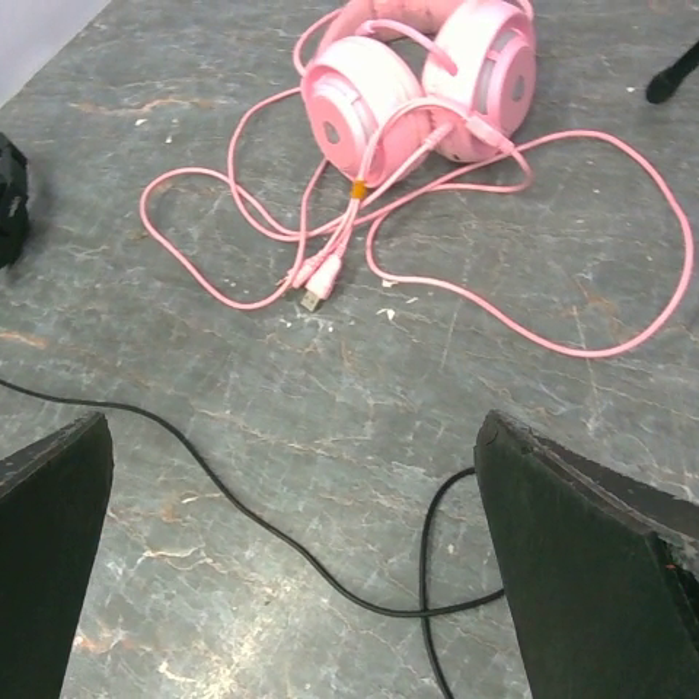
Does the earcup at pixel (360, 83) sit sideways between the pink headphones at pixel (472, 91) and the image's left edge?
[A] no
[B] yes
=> [B]
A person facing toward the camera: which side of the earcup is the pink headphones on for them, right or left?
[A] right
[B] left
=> [B]
